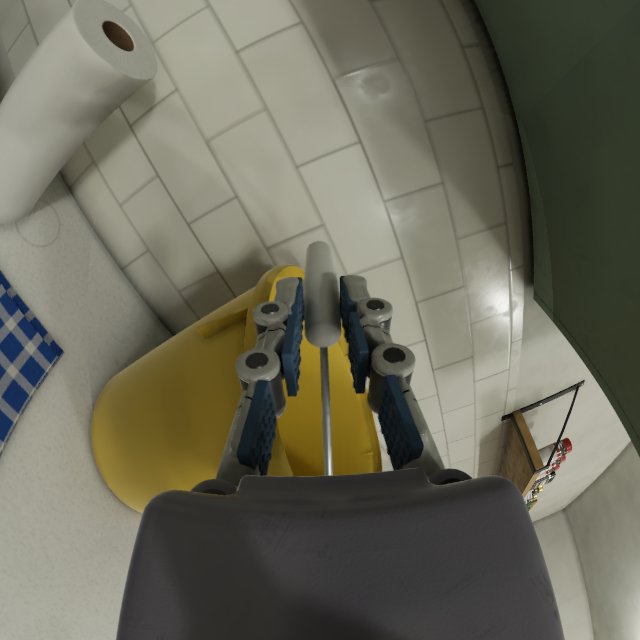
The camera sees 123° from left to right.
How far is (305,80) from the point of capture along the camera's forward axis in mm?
232

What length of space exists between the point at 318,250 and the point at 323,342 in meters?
0.072

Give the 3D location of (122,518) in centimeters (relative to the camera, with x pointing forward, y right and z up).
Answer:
(23.3, -22.7, -22.8)

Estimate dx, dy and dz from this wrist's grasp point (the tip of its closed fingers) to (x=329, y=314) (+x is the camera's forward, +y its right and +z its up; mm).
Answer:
(3, 3, 0)

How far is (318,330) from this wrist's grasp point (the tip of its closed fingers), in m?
0.008

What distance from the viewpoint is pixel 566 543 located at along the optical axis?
151.5 cm

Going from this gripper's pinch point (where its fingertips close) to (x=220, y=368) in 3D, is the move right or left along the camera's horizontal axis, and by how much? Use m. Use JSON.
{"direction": "left", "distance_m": 0.062}

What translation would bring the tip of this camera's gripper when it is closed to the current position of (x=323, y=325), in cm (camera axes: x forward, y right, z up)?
(-0.1, 0.0, -0.5)

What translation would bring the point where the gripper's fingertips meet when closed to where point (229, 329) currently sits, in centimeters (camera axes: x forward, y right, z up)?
(5.1, -6.1, -0.9)

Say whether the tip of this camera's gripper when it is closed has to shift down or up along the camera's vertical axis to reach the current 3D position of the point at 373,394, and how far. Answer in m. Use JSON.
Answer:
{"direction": "down", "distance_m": 0.029}

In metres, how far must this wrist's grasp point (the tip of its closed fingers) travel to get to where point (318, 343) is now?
0.015

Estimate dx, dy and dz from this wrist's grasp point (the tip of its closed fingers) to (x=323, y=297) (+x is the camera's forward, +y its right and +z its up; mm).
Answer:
(12, 1, 9)

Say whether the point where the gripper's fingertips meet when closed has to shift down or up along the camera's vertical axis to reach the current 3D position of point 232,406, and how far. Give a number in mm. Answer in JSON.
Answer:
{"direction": "down", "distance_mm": 52}

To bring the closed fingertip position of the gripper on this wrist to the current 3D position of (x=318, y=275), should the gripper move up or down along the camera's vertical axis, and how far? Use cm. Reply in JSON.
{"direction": "up", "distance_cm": 2.2}

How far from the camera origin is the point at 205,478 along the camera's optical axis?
164 millimetres

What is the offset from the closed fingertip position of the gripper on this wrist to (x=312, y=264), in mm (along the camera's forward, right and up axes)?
(36, -6, 30)

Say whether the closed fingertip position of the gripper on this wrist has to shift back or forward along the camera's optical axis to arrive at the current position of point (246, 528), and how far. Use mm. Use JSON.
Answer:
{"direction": "back", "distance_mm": 100}

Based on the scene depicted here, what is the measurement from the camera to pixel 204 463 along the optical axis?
0.163 metres

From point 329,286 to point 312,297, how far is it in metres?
0.013
